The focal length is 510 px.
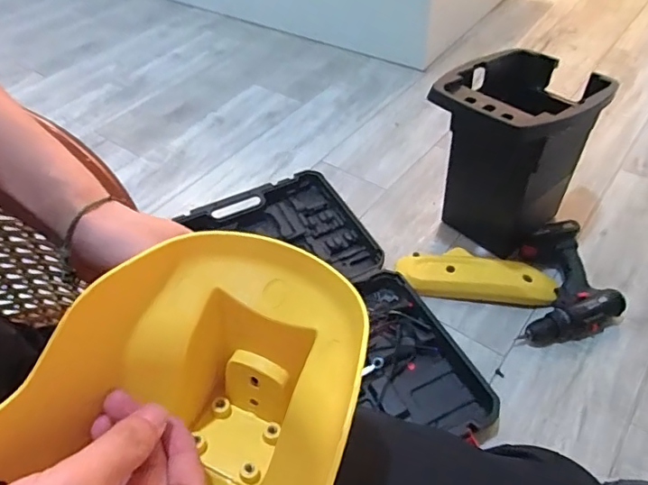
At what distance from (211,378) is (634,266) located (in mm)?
969

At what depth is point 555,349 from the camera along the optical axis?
0.883 metres

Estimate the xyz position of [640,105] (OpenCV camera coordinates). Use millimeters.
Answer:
(892, -385, 1435)

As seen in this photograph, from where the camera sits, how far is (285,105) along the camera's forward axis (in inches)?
56.43

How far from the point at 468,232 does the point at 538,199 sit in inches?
6.94

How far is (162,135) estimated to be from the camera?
1406mm

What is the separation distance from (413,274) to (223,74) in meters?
0.993

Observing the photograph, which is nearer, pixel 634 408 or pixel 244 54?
pixel 634 408

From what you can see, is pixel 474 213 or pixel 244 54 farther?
pixel 244 54

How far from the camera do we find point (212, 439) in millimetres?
301

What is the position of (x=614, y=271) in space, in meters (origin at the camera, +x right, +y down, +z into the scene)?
(0.566, 0.057, 0.992)

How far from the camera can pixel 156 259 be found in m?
0.259

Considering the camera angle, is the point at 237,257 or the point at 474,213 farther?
the point at 474,213

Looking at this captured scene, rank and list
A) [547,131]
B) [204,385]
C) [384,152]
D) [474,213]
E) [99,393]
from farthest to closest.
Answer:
1. [384,152]
2. [474,213]
3. [547,131]
4. [204,385]
5. [99,393]

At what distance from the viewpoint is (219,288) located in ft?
0.910

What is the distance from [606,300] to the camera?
0.879 m

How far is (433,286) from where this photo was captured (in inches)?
37.88

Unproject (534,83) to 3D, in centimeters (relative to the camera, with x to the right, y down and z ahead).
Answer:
(40.2, -30.4, 97.0)

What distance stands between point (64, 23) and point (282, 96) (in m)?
1.055

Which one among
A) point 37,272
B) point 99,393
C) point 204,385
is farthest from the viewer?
point 37,272

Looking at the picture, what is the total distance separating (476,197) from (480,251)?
117 mm

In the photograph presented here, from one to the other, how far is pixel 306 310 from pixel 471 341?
70.8cm

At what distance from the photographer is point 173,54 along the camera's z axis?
169.8 centimetres
